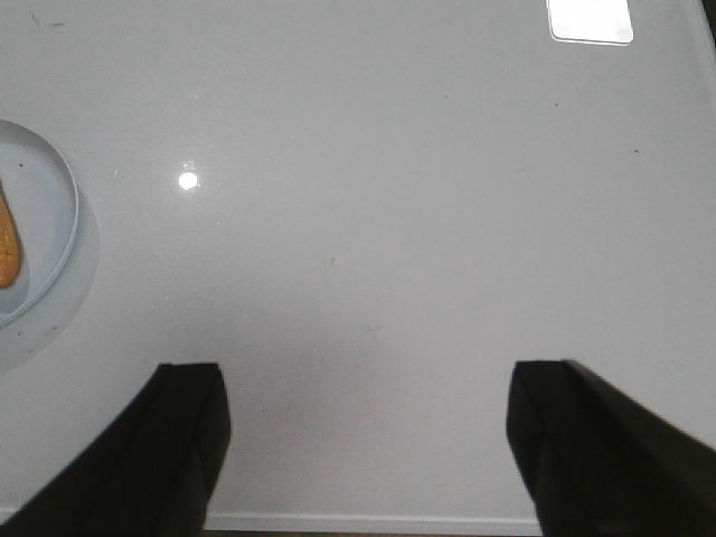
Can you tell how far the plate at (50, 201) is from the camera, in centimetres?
42.4 centimetres

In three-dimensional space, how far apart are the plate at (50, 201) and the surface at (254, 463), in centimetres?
25.1 centimetres

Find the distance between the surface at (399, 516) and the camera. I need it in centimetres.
35.4 centimetres

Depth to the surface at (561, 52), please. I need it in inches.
20.3 inches

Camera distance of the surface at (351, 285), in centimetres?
41.3 centimetres

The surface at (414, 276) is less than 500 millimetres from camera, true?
yes

